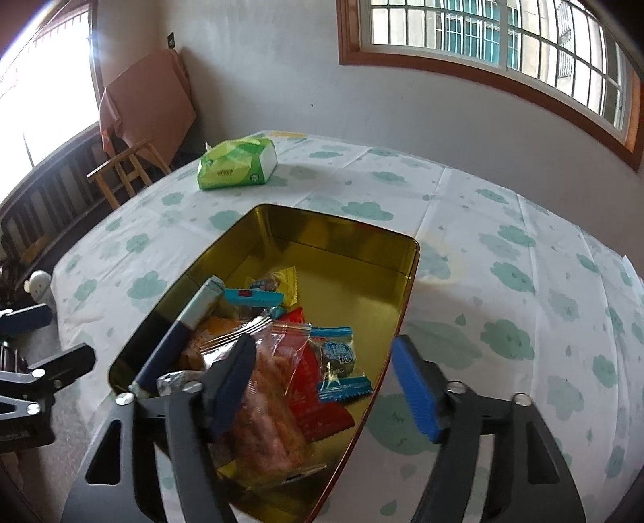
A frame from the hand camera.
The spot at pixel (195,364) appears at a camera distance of 154 mm.
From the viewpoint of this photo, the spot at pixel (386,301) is 226 mm away.
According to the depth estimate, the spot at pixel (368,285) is 240 mm from the camera.
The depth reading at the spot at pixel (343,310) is 222 mm.
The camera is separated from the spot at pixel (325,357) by 163 mm.
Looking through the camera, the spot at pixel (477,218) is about 314 mm away.
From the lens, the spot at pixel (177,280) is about 186 mm away.
